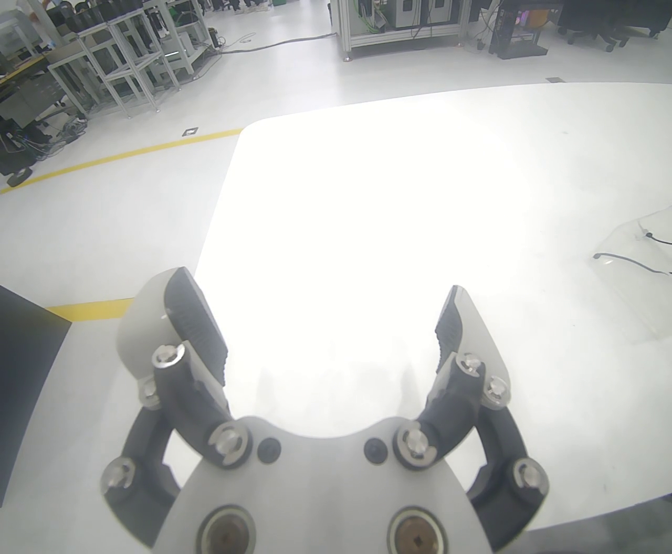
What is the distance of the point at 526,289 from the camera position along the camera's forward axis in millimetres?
226

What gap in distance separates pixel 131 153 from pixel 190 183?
953 millimetres

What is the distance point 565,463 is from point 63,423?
4.920 ft

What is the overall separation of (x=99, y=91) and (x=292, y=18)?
11.093ft

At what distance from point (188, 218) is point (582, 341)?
5.470 ft

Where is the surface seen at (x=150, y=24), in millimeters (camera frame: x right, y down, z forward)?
(-1795, -2566, 2283)

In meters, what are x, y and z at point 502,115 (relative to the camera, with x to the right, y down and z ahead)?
(0.289, -0.265, 0.391)

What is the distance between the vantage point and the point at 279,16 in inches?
170.28

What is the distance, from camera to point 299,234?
1.003 ft

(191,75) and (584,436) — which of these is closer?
(584,436)

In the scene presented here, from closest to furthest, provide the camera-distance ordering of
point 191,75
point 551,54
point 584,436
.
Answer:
point 584,436 → point 551,54 → point 191,75

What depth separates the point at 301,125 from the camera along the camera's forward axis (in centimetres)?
45.6

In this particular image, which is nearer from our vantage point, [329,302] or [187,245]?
[329,302]

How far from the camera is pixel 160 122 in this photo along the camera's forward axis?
2313mm

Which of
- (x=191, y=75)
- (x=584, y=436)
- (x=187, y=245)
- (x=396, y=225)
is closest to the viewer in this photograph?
(x=584, y=436)

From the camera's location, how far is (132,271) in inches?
50.70

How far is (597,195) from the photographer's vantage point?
274 mm

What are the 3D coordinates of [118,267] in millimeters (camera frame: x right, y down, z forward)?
(-1135, -52, 1322)

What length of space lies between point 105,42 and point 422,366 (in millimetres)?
3820

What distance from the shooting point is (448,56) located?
2282 millimetres

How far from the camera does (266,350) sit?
0.230 m

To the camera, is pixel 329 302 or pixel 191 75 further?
pixel 191 75

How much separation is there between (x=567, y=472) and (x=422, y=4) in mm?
3472
